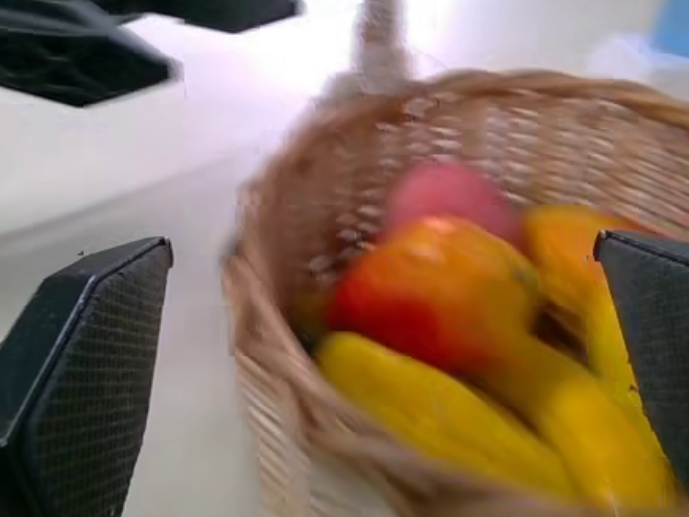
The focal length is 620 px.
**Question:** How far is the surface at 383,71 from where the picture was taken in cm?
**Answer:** 23.1

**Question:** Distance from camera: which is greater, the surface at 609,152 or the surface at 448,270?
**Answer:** surface at 609,152

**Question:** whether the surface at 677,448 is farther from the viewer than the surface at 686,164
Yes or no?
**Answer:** no

